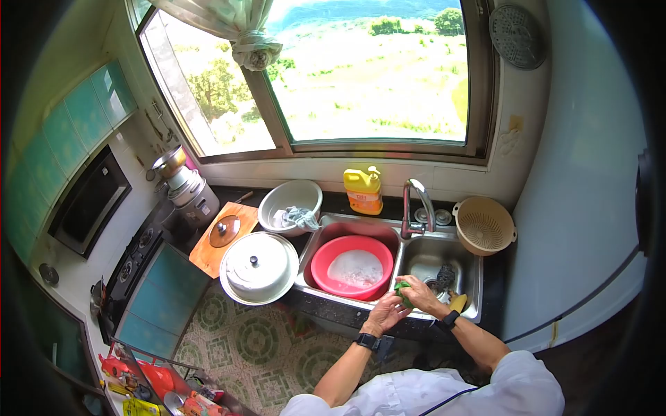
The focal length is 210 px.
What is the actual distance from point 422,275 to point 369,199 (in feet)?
1.416

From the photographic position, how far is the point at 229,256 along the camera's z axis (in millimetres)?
793

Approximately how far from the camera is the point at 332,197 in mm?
1728

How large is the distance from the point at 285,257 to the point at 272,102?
2.117 ft

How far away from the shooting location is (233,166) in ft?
4.103

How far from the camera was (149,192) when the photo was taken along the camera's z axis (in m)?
1.465

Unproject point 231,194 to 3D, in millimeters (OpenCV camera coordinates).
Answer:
(-647, -58, 1322)

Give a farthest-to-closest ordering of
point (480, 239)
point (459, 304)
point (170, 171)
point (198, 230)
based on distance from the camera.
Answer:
1. point (198, 230)
2. point (170, 171)
3. point (480, 239)
4. point (459, 304)

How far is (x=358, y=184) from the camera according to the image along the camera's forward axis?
2.781ft

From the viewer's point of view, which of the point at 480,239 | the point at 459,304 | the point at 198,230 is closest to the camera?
the point at 459,304

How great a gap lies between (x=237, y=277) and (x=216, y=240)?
1.357ft

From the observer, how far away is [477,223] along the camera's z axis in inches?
29.33

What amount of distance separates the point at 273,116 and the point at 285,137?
0.114 m

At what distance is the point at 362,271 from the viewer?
36.72 inches

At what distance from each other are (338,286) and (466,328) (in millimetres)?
619

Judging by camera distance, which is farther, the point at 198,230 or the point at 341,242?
the point at 198,230

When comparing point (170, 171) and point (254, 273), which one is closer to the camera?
point (254, 273)

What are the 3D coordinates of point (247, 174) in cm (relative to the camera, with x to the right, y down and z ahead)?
(-49.5, -17.3, 122.7)

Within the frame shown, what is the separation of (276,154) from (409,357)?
4.667 feet

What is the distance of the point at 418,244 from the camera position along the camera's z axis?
902 millimetres

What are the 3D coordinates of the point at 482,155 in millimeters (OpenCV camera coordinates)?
(583, -178, 634)

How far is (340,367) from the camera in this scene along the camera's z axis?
0.368 metres

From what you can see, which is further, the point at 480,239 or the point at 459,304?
the point at 480,239
